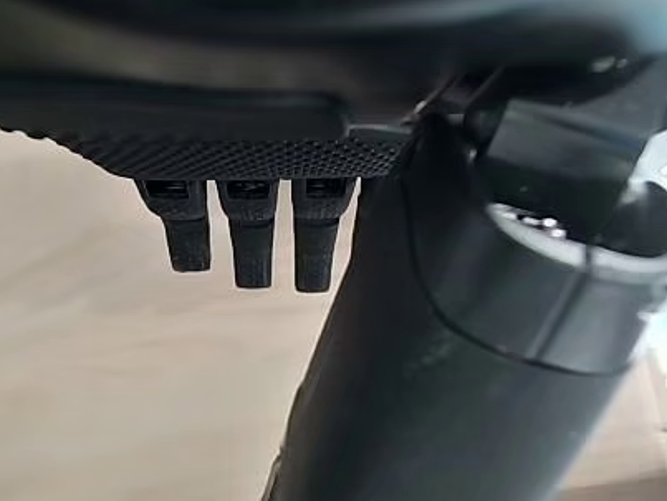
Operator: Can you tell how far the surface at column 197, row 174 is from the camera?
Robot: 95 mm
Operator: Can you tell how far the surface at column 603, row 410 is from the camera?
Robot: 68 mm
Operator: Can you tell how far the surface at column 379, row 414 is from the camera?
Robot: 67 mm
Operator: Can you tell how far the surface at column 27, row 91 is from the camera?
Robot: 61 mm
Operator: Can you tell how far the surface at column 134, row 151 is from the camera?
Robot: 85 mm
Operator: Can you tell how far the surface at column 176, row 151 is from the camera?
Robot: 87 mm
